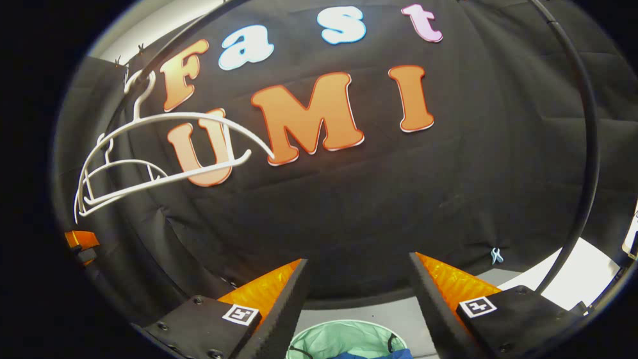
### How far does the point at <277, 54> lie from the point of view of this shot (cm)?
69.2cm.

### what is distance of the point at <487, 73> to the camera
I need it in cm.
69.1cm.

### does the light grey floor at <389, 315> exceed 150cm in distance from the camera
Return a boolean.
False

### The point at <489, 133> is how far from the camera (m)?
0.783m.

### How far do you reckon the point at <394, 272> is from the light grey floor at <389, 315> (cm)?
37.8cm.

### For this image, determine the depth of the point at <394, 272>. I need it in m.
0.994m.

